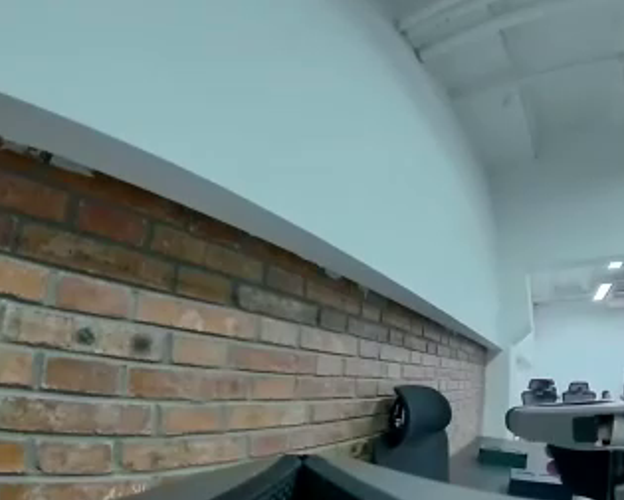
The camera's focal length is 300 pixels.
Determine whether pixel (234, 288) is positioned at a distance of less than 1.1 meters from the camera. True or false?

True

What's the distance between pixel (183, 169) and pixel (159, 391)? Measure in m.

0.335 meters

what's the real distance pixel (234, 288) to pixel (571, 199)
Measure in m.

2.985 meters

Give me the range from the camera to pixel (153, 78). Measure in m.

0.364 meters

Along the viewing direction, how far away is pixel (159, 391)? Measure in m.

0.400 meters

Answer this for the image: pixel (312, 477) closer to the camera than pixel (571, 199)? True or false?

True

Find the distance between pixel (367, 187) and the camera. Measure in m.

0.739 meters

